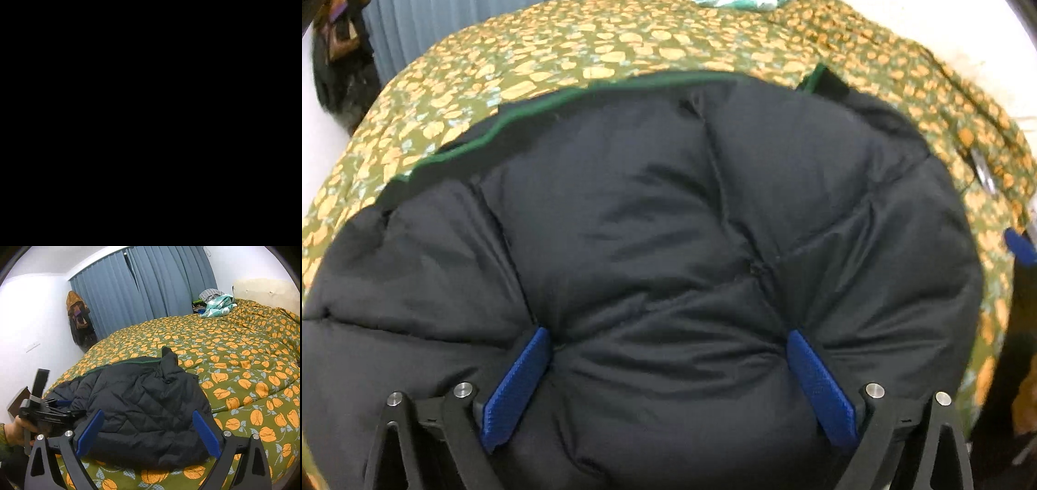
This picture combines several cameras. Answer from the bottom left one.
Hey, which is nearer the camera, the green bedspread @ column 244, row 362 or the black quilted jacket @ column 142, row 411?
the black quilted jacket
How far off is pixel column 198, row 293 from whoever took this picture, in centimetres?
~178.1 cm
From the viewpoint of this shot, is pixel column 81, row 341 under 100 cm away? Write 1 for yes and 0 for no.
0
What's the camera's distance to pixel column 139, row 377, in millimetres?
~217 mm
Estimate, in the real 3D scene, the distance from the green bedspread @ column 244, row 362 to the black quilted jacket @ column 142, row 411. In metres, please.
~0.377 m
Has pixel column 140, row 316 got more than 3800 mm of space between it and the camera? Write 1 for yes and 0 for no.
0
